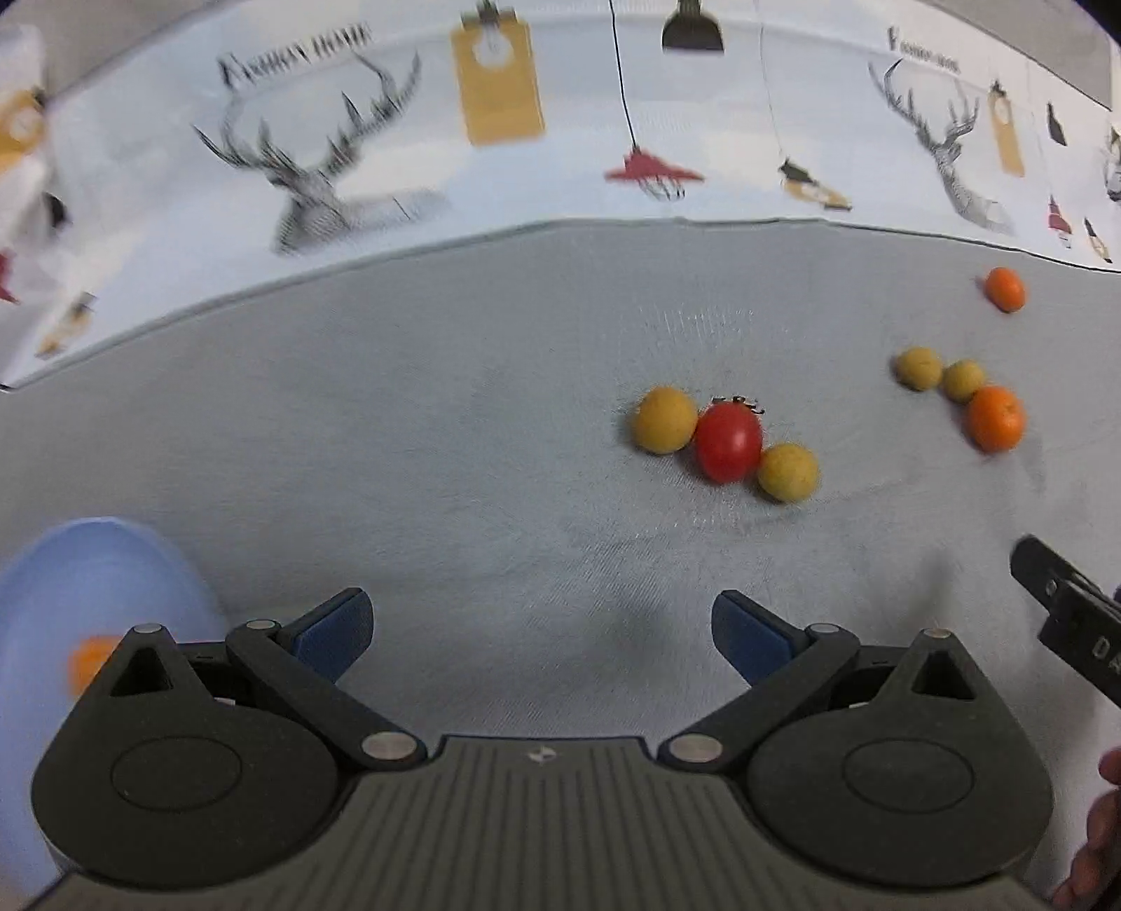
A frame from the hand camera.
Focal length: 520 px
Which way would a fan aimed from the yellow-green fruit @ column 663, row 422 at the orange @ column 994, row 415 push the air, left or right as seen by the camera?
right

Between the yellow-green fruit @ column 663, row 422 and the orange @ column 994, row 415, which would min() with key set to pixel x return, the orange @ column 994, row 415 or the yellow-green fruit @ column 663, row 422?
the yellow-green fruit

